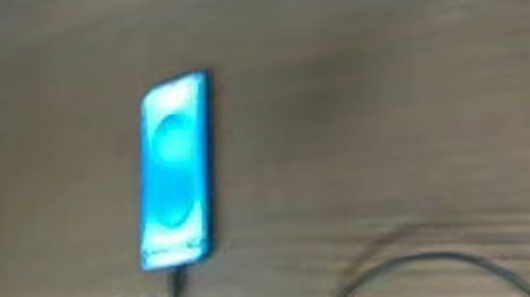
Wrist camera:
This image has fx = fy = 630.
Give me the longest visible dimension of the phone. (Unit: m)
0.160 m
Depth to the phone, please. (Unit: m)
0.552 m
